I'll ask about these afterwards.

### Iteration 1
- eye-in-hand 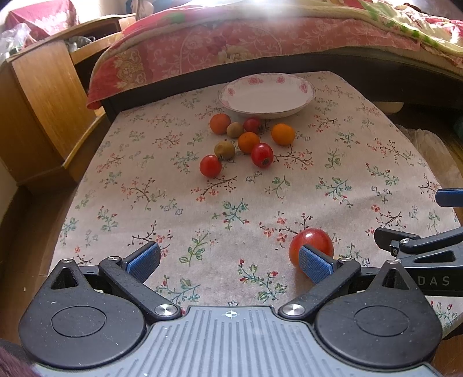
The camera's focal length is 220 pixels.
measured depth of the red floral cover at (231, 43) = 42.3 centimetres.
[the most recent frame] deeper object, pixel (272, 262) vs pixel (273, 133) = Pixel (273, 133).
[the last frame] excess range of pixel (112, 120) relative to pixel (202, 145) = 17.4 centimetres.

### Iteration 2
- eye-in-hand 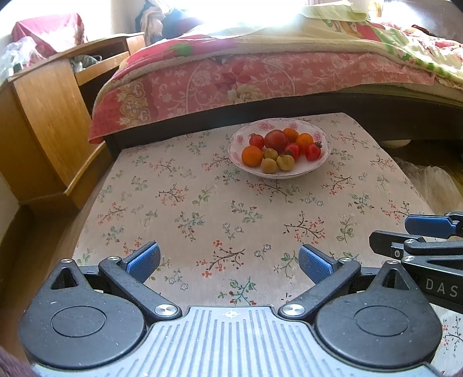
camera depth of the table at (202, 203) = 33.5 centimetres.
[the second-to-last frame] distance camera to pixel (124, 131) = 42.2 centimetres.
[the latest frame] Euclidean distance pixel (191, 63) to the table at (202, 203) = 32.4 centimetres.
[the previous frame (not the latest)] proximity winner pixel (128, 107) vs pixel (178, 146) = Pixel (178, 146).
